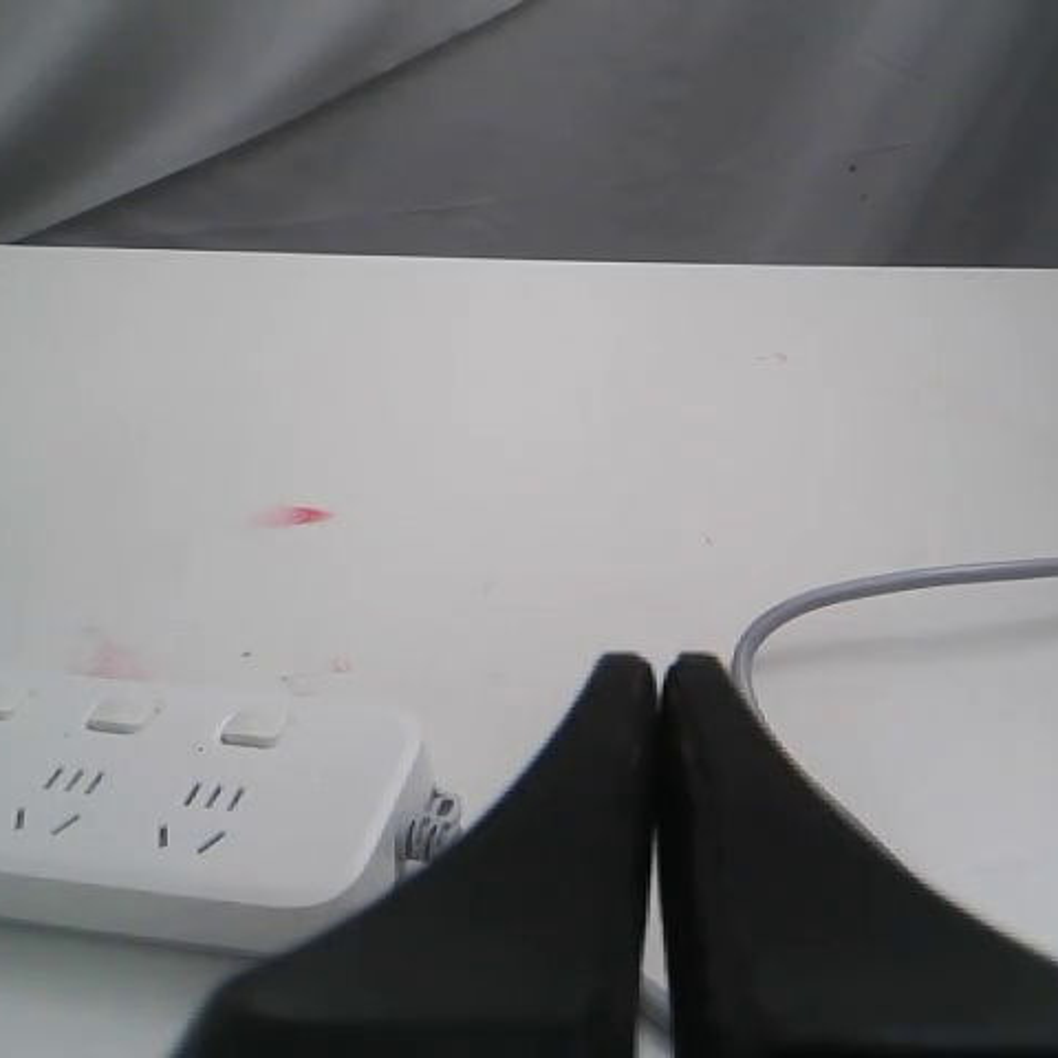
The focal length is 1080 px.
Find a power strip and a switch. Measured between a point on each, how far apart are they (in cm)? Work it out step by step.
Power strip: pixel (232, 821), depth ≈ 29.0 cm
Switch: pixel (252, 728), depth ≈ 31.6 cm
Difference in the image plane ≈ 1.9 cm
Depth difference = 31.6 - 29.0 = 2.6 cm
Straight-line distance = √(difference in the image plane² + depth difference²) = √(1.9² + 2.6²) = 3.2 cm
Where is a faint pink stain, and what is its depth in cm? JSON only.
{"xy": [104, 660], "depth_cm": 39.2}
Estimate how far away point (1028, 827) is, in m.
0.33
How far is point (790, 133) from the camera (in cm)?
122.0
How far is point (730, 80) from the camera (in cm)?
119.4
